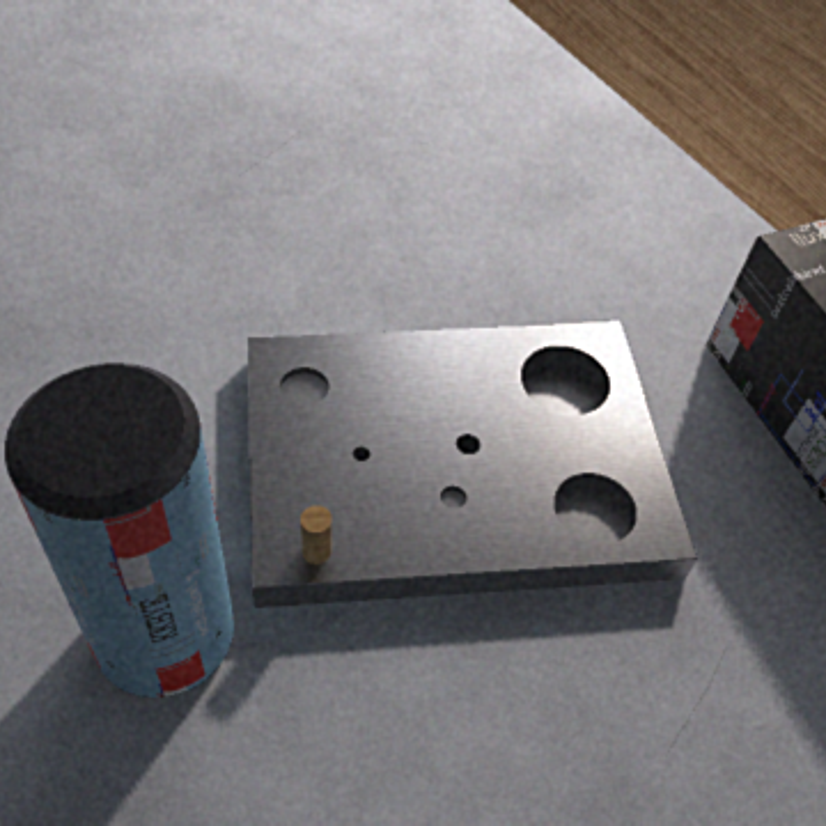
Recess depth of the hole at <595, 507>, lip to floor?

About 10 mm.

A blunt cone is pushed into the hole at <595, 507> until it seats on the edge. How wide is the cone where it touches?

About 34 mm.

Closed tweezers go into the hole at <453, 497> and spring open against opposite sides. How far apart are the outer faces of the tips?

About 11 mm.

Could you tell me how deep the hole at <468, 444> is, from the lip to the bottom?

About 11 mm.

